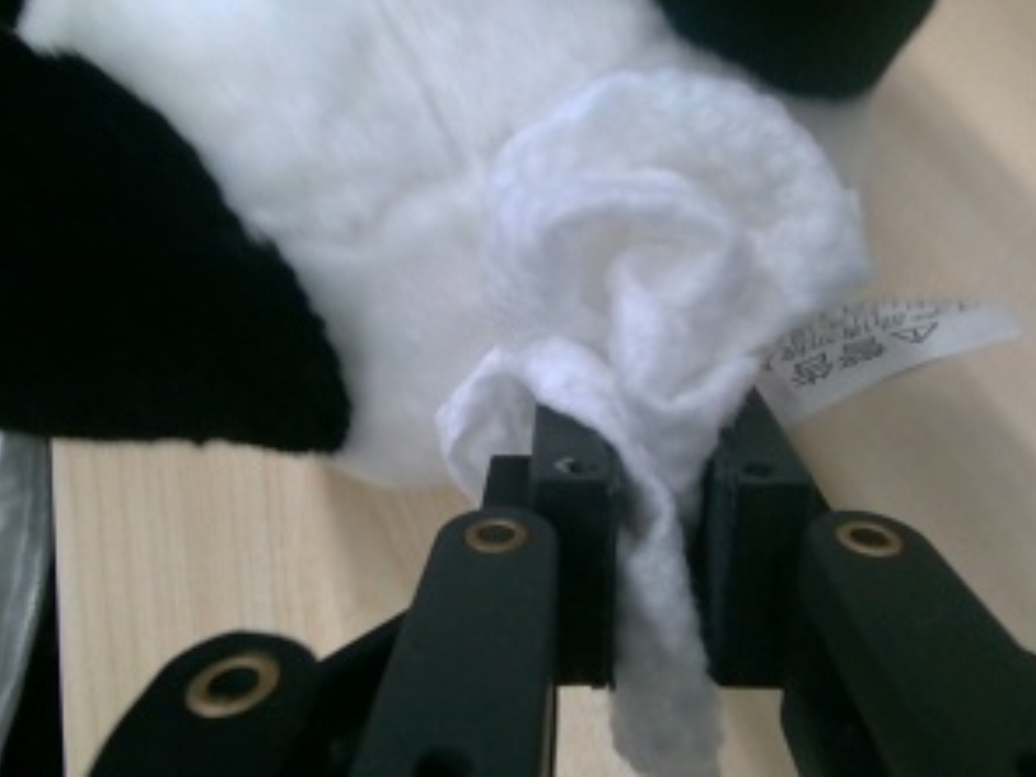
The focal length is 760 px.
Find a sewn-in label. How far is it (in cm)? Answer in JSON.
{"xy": [876, 337], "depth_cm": 15.3}
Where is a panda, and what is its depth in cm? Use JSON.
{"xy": [540, 99], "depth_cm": 8.6}
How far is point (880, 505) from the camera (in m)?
0.139
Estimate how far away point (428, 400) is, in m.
0.098
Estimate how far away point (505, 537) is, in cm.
7.3
